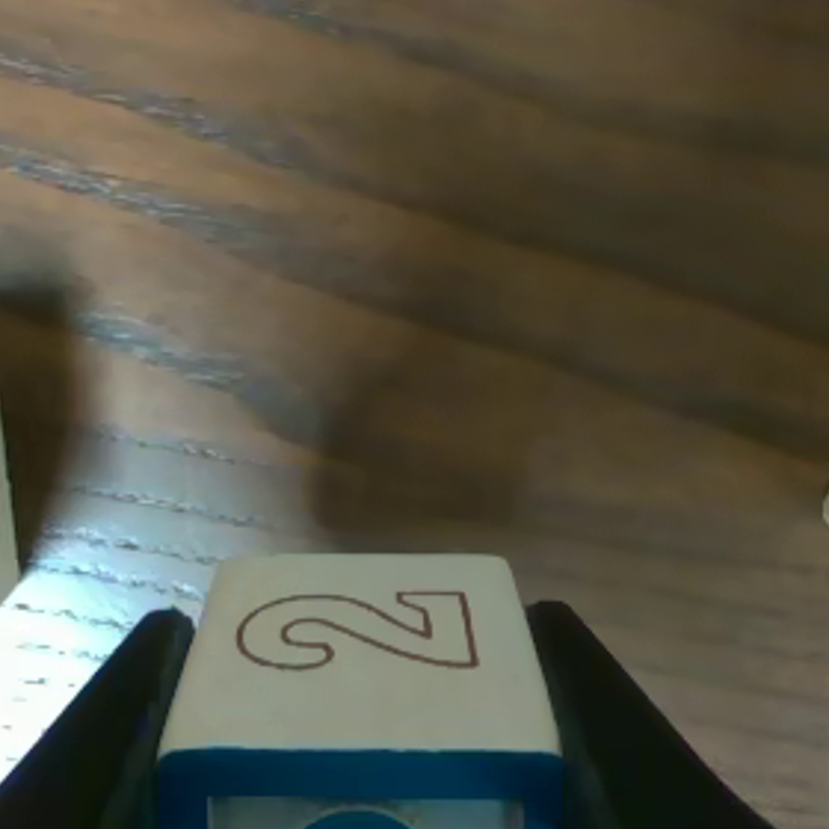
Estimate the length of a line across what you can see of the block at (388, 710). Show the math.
True size ≈ 2.9 cm
Edges: (173, 710), (549, 710)
Apparent size = 549 − 173 = 376 px
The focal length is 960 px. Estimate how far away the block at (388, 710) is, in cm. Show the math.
Depth = focal length × true size / apparent size = 960 × 2.9 / 376 = 7.4 cm
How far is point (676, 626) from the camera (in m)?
0.13
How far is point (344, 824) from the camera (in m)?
0.07
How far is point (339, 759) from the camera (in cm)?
6.9
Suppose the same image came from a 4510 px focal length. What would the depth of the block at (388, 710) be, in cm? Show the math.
Depth = focal length × true size / apparent size = 4510 × 2.9 / 376 = 34.8 cm
